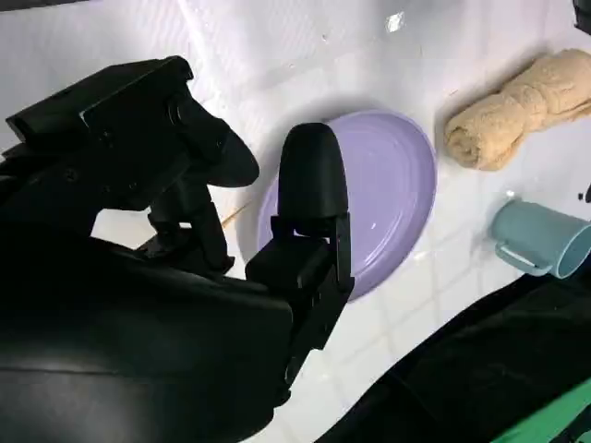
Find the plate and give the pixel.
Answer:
[389,199]

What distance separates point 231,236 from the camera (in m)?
0.309

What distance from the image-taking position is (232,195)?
0.296 m

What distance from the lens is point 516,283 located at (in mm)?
794

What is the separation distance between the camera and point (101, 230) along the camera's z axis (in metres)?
0.252

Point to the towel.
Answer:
(517, 112)
